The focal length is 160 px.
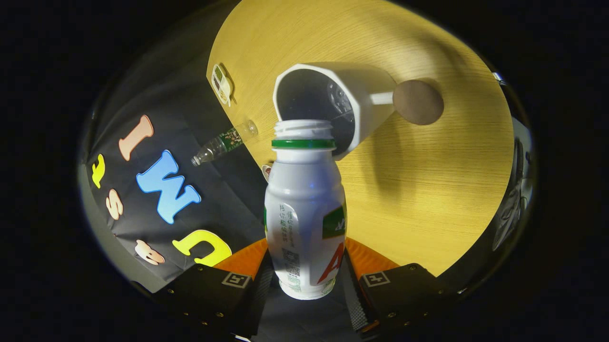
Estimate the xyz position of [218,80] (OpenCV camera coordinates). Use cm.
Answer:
(-29.5, -36.1, 34.7)

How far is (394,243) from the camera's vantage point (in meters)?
0.31

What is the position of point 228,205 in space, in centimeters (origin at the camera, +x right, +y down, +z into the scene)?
(-40.1, 16.5, 69.3)

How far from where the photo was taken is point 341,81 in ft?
0.25

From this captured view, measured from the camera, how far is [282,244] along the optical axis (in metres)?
0.09

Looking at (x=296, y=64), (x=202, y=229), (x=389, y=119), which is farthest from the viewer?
(x=202, y=229)

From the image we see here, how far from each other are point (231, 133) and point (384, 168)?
1.296 feet

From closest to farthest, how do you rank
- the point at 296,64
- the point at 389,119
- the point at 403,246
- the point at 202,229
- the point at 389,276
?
the point at 389,276 < the point at 296,64 < the point at 389,119 < the point at 403,246 < the point at 202,229

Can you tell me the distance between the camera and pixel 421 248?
245 millimetres

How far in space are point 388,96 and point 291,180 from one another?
86 millimetres

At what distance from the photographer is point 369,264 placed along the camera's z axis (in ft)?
0.28

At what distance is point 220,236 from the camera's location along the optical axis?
2.185ft

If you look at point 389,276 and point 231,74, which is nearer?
point 389,276

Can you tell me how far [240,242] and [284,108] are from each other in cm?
82.0

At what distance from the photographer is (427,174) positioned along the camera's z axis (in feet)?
0.55

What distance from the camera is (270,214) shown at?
3.48 inches

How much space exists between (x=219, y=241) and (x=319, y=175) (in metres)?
0.84

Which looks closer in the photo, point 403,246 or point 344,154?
point 344,154

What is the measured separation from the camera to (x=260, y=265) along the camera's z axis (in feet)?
0.29

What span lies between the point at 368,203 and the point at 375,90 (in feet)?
0.83

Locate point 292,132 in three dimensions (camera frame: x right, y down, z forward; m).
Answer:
(-0.009, -0.027, 0.080)

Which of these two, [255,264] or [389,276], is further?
[255,264]

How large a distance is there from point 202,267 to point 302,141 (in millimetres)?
109
